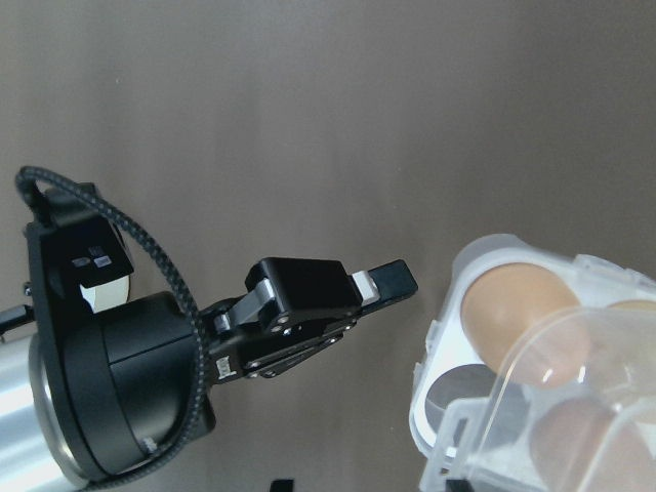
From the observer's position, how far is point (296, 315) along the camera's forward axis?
0.682ft

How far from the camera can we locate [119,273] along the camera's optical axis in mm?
277

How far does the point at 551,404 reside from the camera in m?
0.20

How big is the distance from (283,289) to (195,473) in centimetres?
38.4

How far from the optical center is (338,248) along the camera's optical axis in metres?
0.34

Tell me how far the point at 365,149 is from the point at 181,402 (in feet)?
0.64

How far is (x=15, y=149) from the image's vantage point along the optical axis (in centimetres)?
84.9

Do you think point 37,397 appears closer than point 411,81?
Yes

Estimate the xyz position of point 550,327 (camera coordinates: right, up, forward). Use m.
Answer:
(0.092, -0.034, 0.197)

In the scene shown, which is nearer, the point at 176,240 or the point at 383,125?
the point at 383,125

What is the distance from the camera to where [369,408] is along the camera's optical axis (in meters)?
0.33

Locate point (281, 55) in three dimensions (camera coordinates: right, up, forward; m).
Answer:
(-0.037, 0.147, 0.369)

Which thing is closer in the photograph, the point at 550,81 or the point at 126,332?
the point at 126,332

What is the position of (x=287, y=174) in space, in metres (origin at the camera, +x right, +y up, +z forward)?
(-0.033, 0.055, 0.373)

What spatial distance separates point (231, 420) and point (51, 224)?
0.28 meters

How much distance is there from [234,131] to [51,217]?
20.6cm

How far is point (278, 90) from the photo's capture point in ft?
1.23

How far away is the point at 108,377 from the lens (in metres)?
0.21

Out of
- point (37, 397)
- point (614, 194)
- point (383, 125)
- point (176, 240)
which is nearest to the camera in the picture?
point (37, 397)

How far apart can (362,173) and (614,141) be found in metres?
0.15

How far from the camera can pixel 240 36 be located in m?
0.40

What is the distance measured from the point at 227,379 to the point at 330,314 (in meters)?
0.06

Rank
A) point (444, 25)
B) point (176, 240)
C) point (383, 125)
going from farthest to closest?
point (176, 240) > point (383, 125) > point (444, 25)
